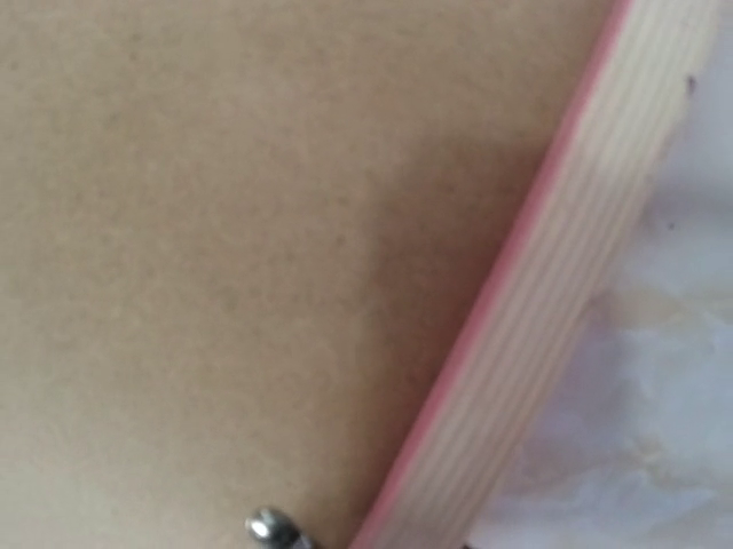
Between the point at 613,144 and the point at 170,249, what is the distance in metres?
0.07

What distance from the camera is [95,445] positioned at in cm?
10.4

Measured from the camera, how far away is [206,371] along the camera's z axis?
0.332ft

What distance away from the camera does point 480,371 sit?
0.09m

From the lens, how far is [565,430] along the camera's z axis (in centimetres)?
10.0

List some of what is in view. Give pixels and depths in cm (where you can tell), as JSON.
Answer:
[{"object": "board", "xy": [229, 229], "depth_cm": 9.8}, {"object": "rail", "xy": [572, 297], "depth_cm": 8.7}, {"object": "clip", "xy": [272, 528]}]

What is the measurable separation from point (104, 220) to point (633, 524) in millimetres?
115

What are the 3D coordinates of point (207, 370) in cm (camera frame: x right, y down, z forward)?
(-2.7, 1.7, 10.1)

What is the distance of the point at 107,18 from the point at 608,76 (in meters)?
0.09

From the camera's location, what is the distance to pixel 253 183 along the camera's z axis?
9.7 cm

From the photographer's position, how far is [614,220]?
86mm

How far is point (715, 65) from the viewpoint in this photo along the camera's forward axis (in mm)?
90

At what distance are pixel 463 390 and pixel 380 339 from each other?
1.7cm

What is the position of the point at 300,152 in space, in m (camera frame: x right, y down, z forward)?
(-0.010, -0.020, 0.095)

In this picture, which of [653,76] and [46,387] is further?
[46,387]

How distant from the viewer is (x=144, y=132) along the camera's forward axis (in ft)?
0.32
